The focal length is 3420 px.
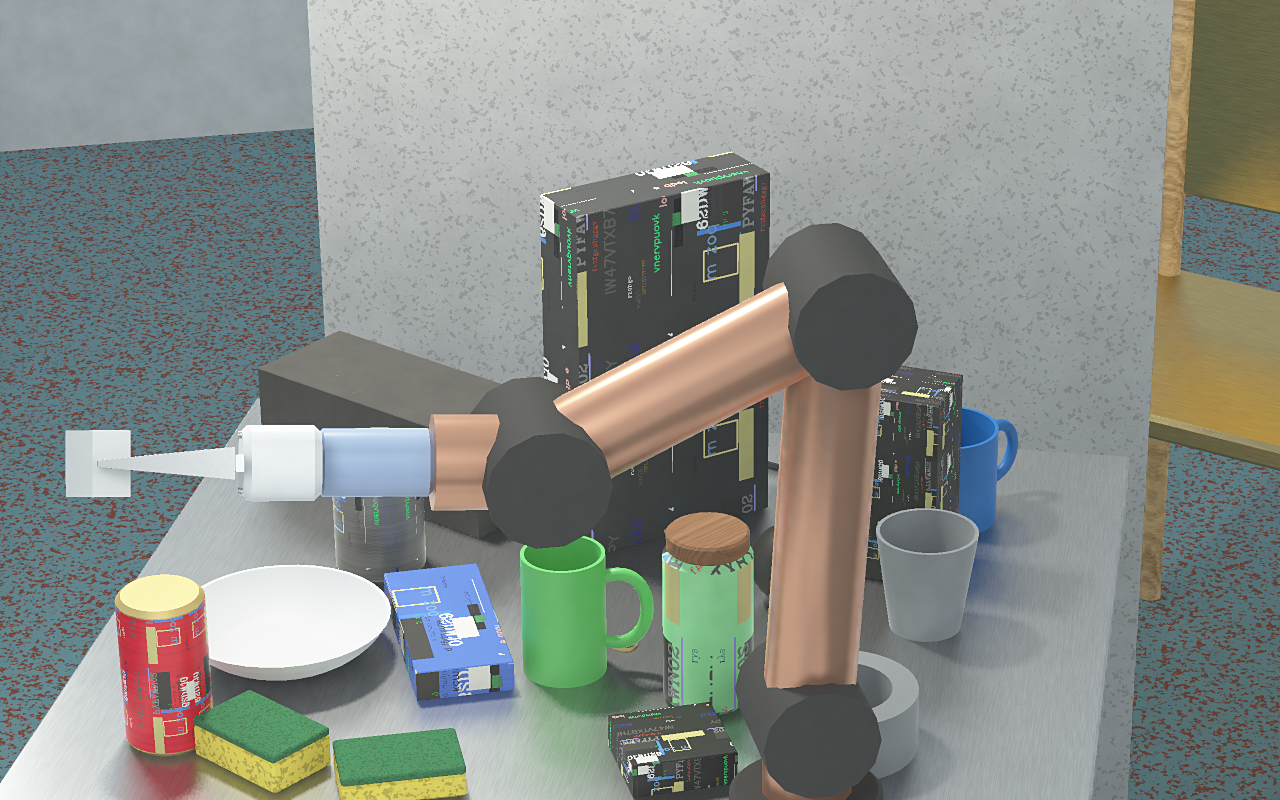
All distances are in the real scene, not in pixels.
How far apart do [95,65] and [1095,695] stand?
3.740 meters

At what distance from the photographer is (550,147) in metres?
3.262

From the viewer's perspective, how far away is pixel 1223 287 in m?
4.259

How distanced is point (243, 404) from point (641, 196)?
7.922 feet

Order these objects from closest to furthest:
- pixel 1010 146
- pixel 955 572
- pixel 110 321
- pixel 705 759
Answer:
1. pixel 705 759
2. pixel 955 572
3. pixel 1010 146
4. pixel 110 321

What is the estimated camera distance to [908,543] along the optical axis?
2722 millimetres

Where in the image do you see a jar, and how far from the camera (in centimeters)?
[706, 609], 254.4 centimeters

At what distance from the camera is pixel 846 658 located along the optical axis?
7.737ft

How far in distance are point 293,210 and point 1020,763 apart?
3423mm

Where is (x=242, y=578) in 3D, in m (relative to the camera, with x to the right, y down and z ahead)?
(-0.318, 0.143, 2.734)

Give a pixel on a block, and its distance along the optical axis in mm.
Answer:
(87, 463), 2201 mm

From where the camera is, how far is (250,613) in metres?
2.724

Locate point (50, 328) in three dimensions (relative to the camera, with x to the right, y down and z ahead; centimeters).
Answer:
(-91.9, -11.1, 533.5)

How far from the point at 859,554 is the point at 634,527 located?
0.533m

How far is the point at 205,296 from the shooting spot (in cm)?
544.6

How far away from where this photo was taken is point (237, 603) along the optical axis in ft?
8.940

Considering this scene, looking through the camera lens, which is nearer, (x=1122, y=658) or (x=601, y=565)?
(x=601, y=565)

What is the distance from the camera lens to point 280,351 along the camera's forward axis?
5.246 m

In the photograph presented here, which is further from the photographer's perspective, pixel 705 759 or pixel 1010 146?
pixel 1010 146
